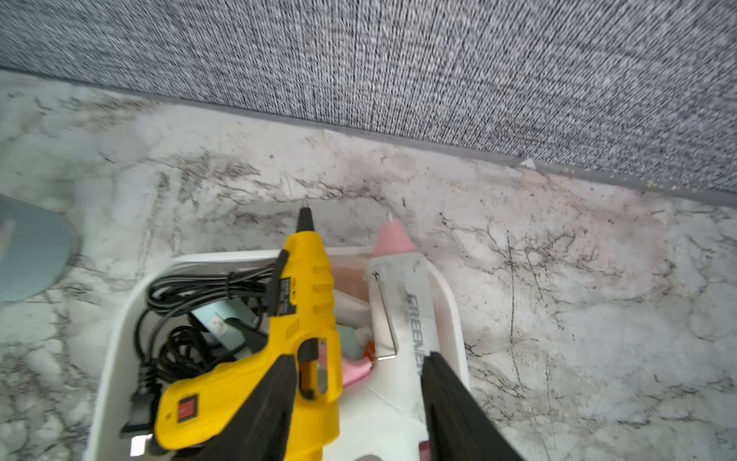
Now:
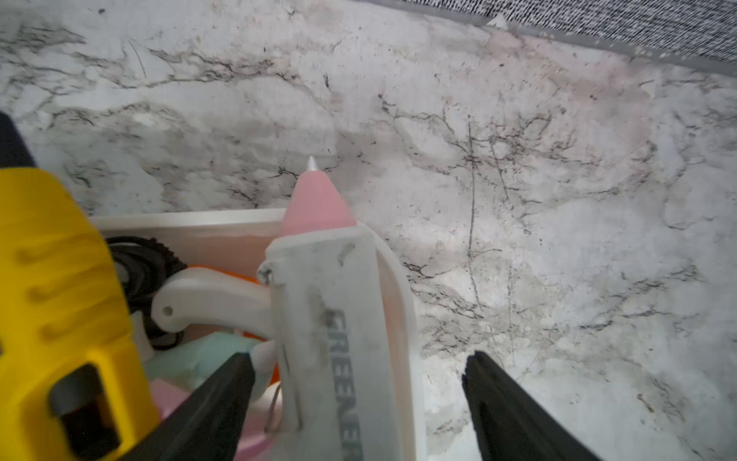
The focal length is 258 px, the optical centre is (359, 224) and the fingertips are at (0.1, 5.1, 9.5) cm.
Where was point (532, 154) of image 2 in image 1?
[561, 263]
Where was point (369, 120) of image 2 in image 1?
[432, 230]
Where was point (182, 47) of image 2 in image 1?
[314, 178]
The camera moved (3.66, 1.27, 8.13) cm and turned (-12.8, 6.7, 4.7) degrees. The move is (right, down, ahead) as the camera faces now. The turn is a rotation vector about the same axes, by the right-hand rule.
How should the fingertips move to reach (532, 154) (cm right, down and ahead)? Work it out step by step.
Match in image 1: (561, 263)
Lens distortion: small, but non-square pixels can throw off triangulation
Depth ≈ 21.3 cm
Right of the camera ≈ 14.3 cm
Down from the camera ≈ -5.4 cm
Offset = (right, down, depth) - fingertips = (14.3, -5.4, 21.3) - (0.1, 5.1, 9.5) = (14.2, -10.5, 11.8) cm
If I closed now, would that point be between the fingertips? no
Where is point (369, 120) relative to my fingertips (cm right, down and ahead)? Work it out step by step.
Match in image 1: (432, 230)
Lens distortion: small, but non-square pixels can throw off triangulation
Depth ≈ 19.7 cm
Right of the camera ≈ 0.8 cm
Down from the camera ≈ -7.4 cm
Offset = (right, down, depth) - fingertips = (0.8, -7.4, 19.7) - (0.1, 5.1, 9.5) = (0.7, -12.5, 10.2) cm
If I closed now, would that point be between the fingertips? no
